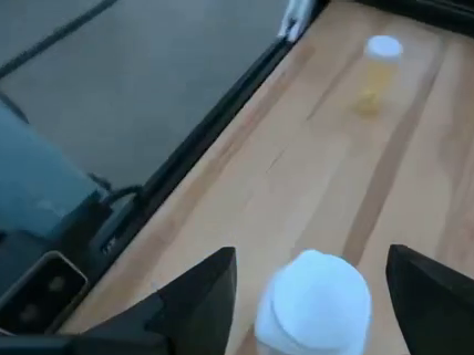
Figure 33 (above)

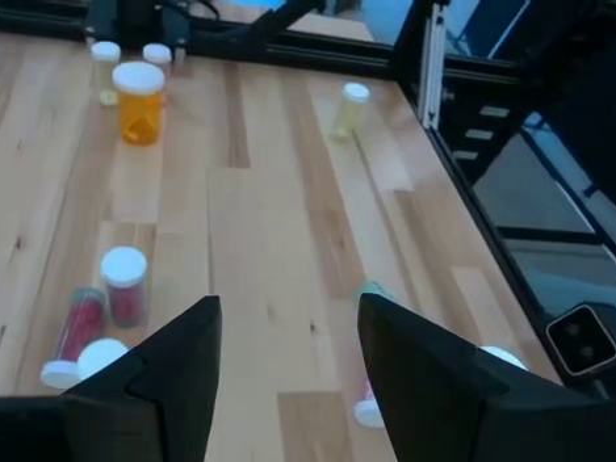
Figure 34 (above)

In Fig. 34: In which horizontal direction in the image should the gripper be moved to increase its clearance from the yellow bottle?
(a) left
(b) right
b
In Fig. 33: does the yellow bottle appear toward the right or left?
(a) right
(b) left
a
